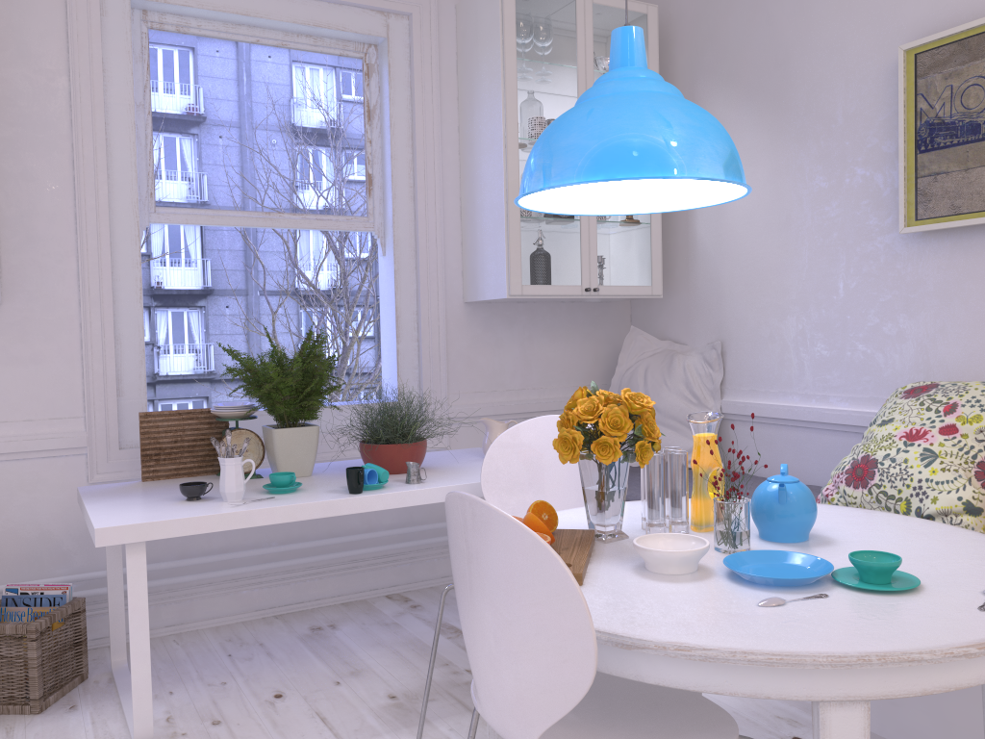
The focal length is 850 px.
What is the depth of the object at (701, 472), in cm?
198.9
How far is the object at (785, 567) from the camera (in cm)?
158.9
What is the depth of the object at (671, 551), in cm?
165.8
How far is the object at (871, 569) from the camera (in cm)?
152.9
